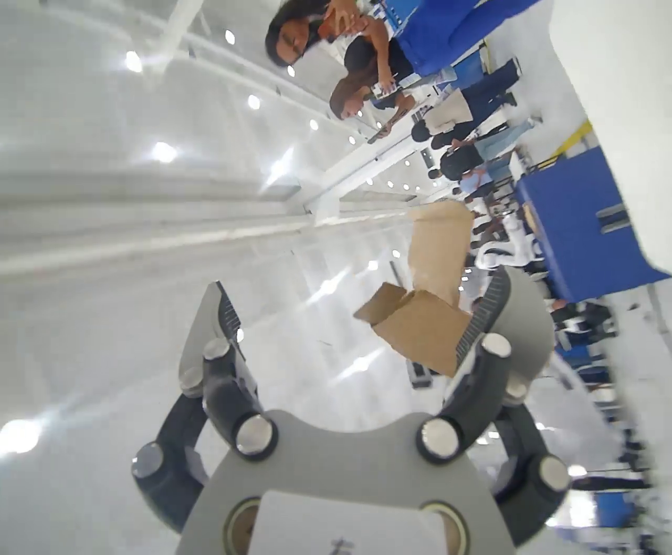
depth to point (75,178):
2388 mm
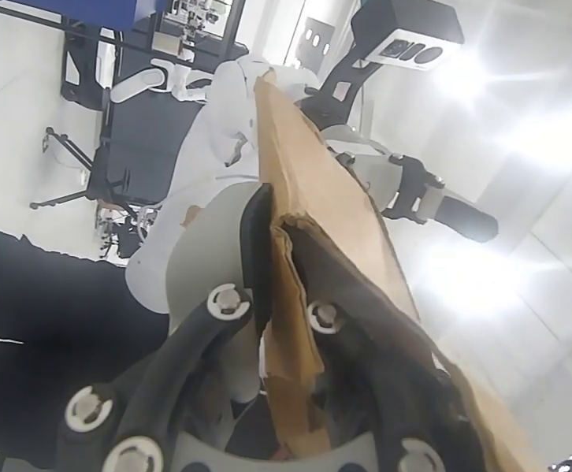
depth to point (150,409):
69 mm
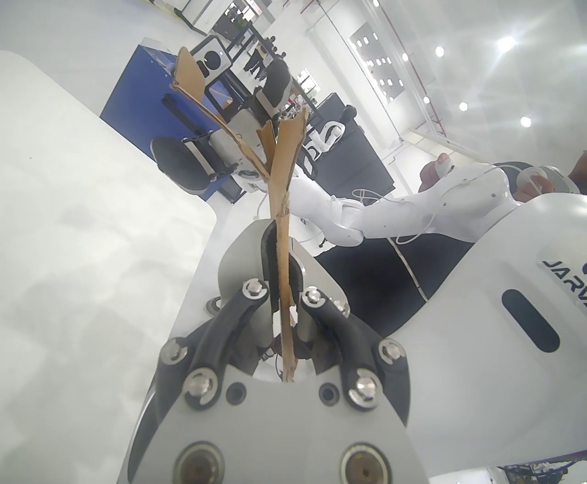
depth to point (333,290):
97 mm
